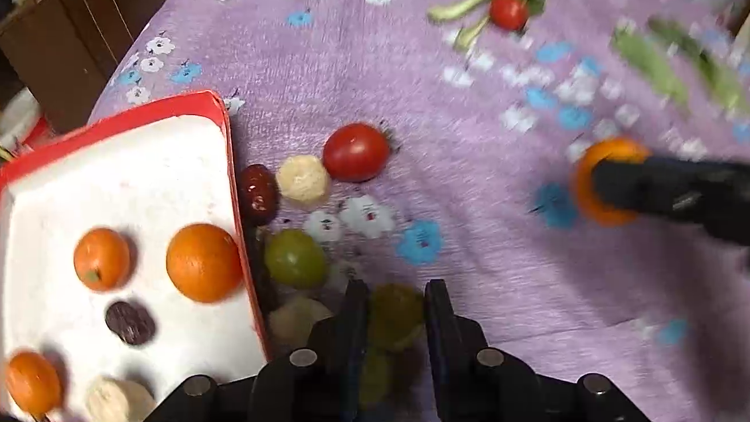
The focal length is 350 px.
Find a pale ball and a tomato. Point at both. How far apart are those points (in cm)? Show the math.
Pale ball: pixel (303, 180), depth ≈ 16.5 cm
Tomato: pixel (354, 152), depth ≈ 16.7 cm
Gap in the image plane ≈ 2.8 cm
Depth gap = 16.7 - 16.5 = 0.2 cm
Distance = sqrt(gap in the image plane^2 + depth gap^2) = sqrt(2.8^2 + 0.2^2) = 2.8 cm
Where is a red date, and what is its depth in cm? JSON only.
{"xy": [257, 194], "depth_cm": 16.2}
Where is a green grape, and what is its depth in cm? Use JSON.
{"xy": [394, 318], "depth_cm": 12.2}
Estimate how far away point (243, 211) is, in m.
0.160
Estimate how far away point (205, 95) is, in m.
0.173
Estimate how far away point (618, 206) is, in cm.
10.7
